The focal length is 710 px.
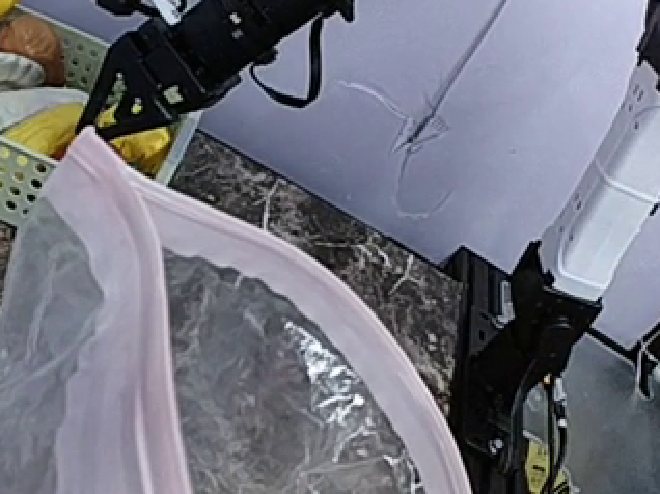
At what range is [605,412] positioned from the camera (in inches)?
29.92

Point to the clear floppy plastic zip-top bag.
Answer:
[252,451]

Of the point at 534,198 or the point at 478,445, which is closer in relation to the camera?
the point at 478,445

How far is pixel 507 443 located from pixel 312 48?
382 millimetres

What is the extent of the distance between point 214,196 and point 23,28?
243 millimetres

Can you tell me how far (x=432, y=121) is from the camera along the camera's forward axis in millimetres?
787

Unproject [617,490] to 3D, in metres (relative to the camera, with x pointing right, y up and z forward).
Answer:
(0.303, -0.245, 0.670)

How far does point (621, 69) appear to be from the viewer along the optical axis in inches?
27.91

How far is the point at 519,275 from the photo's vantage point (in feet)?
2.062

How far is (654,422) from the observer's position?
31.67 inches

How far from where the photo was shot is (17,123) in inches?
21.61

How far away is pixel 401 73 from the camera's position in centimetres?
76.7

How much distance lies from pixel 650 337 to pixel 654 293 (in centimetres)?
6.5

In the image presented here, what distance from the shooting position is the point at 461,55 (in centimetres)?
74.1

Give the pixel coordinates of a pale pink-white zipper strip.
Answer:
(129,366)

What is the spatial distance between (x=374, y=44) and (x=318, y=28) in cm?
22.6

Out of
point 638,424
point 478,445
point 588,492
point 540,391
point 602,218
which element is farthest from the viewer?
point 638,424

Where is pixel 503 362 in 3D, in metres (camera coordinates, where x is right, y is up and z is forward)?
(0.162, -0.105, 0.643)
